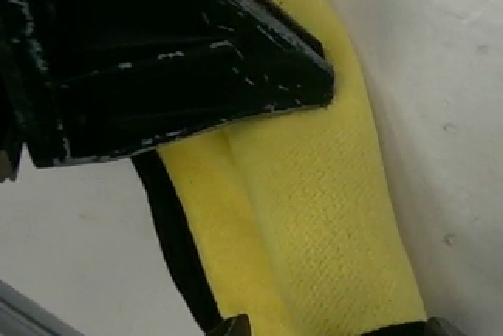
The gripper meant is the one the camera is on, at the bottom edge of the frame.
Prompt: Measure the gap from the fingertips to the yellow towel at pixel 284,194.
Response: 5.3 cm

